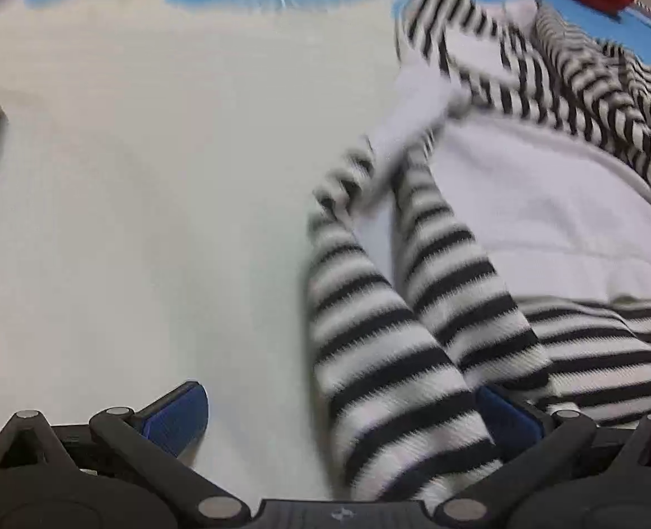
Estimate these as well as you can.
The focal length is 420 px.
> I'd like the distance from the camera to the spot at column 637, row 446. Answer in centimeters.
roughly 6.5 cm
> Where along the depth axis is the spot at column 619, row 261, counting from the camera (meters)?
roughly 0.204 m
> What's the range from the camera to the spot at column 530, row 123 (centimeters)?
roughly 27.0 cm
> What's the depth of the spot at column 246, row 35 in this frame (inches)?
roughly 13.1 in
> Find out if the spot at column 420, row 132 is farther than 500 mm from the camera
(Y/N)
N
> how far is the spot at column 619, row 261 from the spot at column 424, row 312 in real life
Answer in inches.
roughly 5.9 in
